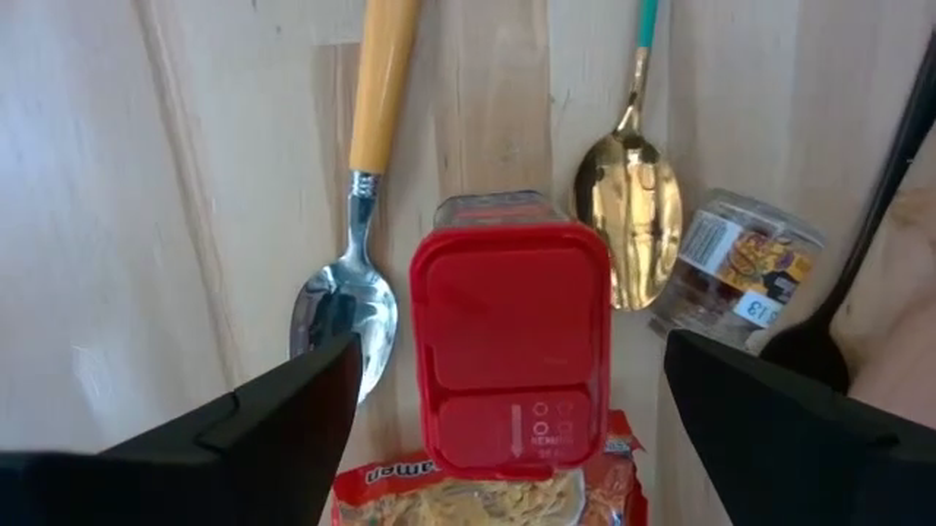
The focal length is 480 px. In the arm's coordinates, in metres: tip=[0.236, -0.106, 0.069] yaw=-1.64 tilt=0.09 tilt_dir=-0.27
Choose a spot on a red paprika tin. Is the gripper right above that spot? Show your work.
Red paprika tin: pixel (512, 268)
Spot straight below the gripper: (514, 346)
Gap right in the picture ~ -0.001 m
Gap up in the picture ~ 0.019 m
Picture right, in the arm's axes = (cos(yaw), sin(yaw)) = (cos(-1.64), sin(-1.64)) = (-0.069, -0.998)
Picture up, in the arm's axes = (-sin(yaw), cos(yaw)) = (0.998, -0.069)
Move = gap right * picture right + gap up * picture up = -0.001 * (-0.069, -0.998) + 0.019 * (0.998, -0.069) = (0.019, 0.000) m
Target = tip + move = (0.236, -0.106) + (0.019, 0.000) = (0.255, -0.106) m
Length of the move = sqrt(0.019**2 + 0.000**2) = 0.019 m
Lined up (within 0.02 m)? 0.019 < 0.02, so yes
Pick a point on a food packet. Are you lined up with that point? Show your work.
Food packet: pixel (395, 494)
Spot straight below the gripper: (514, 346)
Gap right in the picture ~ -0.041 m
Gap up in the picture ~ -0.091 m
Picture right, in the arm's axes = (cos(yaw), sin(yaw)) = (cos(-1.64), sin(-1.64)) = (-0.069, -0.998)
Picture up, in the arm's axes = (-sin(yaw), cos(yaw)) = (0.998, -0.069)
Move = gap right * picture right + gap up * picture up = -0.041 * (-0.069, -0.998) + (-0.091) * (0.998, -0.069) = (-0.088, 0.047) m
Target = tip + move = (0.236, -0.106) + (-0.088, 0.047) = (0.148, -0.059) m
Length of the move = sqrt((-0.088)**2 + 0.047**2) = 0.100 m
Lined up (within 0.02 m)? 0.100 >= 0.02, so no
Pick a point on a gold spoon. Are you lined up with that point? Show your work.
Gold spoon: pixel (625, 189)
Spot straight below the gripper: (514, 346)
Gap right in the picture ~ 0.043 m
Gap up in the picture ~ 0.031 m
Picture right, in the arm's axes = (cos(yaw), sin(yaw)) = (cos(-1.64), sin(-1.64)) = (-0.069, -0.998)
Picture up, in the arm's axes = (-sin(yaw), cos(yaw)) = (0.998, -0.069)
Move = gap right * picture right + gap up * picture up = 0.043 * (-0.069, -0.998) + 0.031 * (0.998, -0.069) = (0.028, -0.045) m
Target = tip + move = (0.236, -0.106) + (0.028, -0.045) = (0.264, -0.151) m
Length of the move = sqrt(0.028**2 + (-0.045)**2) = 0.053 m
Lined up (within 0.02 m)? 0.053 >= 0.02, so no
